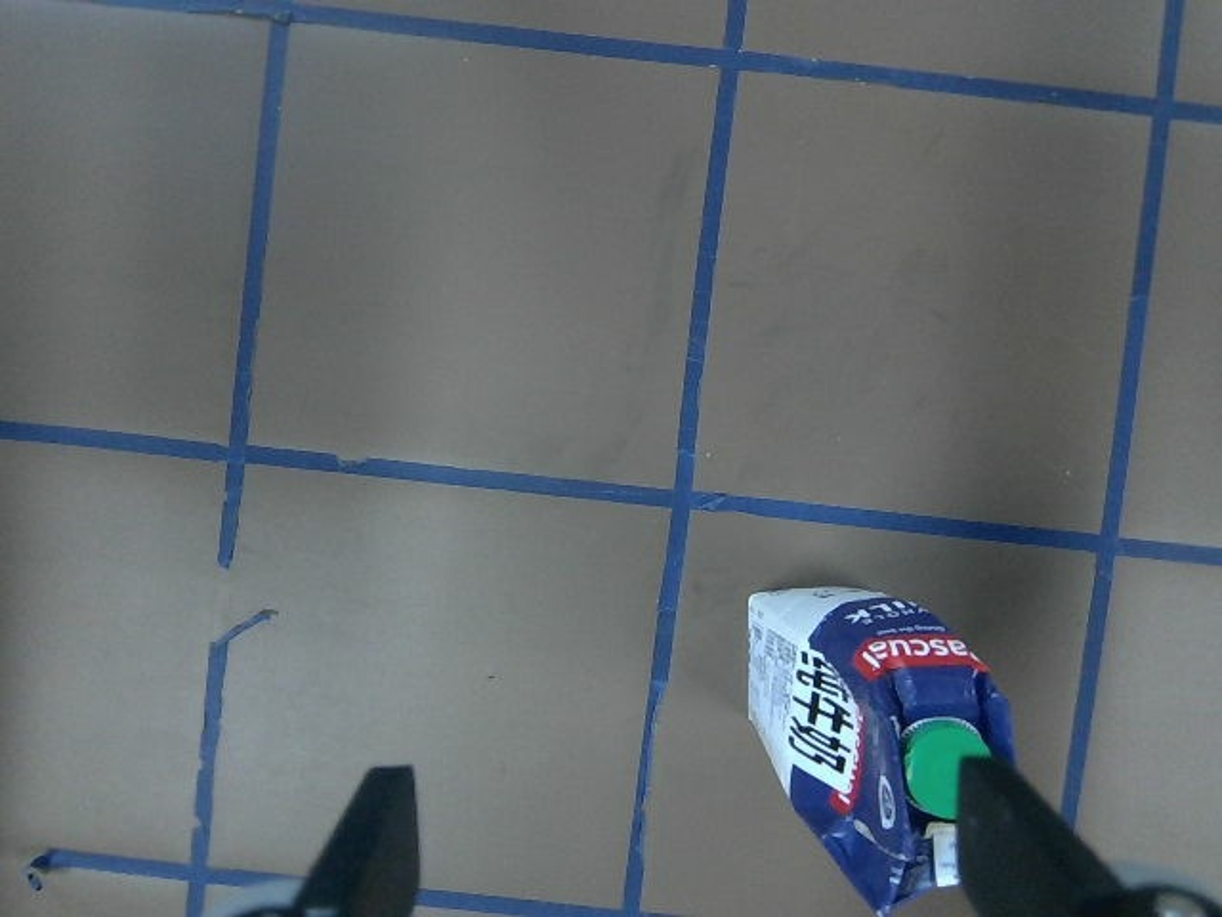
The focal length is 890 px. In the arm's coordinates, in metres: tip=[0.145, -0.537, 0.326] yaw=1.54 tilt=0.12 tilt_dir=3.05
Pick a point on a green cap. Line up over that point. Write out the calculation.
Green cap: at (940, 744)
Where the gripper would land: (635, 570)
Gap right in the picture ≈ 0.099 m
Gap up in the picture ≈ -0.041 m
Picture right, in the arm's axes = (cos(yaw), sin(yaw)) = (cos(1.54), sin(1.54)) = (0.031, 1.000)
Picture up, in the arm's axes = (-sin(yaw), cos(yaw)) = (-1.000, 0.031)
Move = gap right × picture right + gap up × picture up = 0.099 × (0.031, 1.000) + (-0.041) × (-1.000, 0.031) = (0.044, 0.098) m
New position = tip + move = (0.145, -0.537) + (0.044, 0.098) = (0.189, -0.439) m
Length of the move = √(0.044² + 0.098²) = 0.107 m
Lined up to begin with (within 0.02 m)? 0.107 ≥ 0.02, so no
